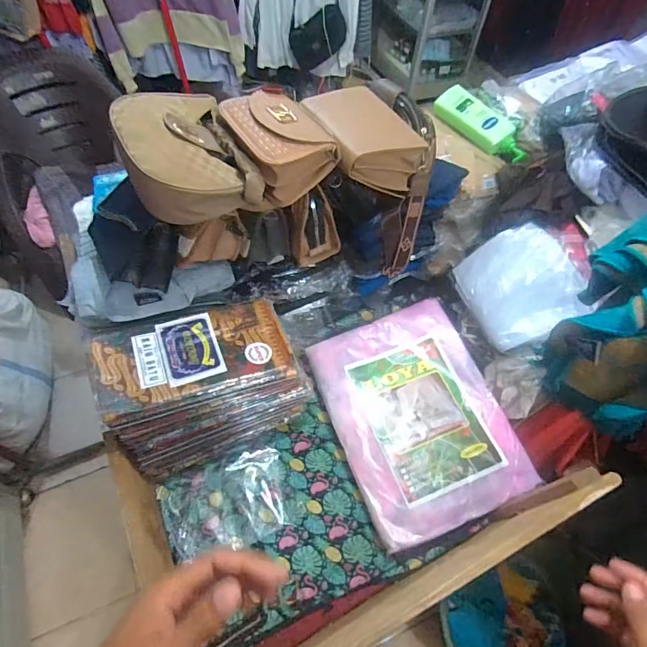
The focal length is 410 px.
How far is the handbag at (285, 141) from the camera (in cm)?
66.1
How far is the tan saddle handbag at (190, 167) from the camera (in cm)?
63.6
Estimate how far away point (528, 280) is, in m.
0.801
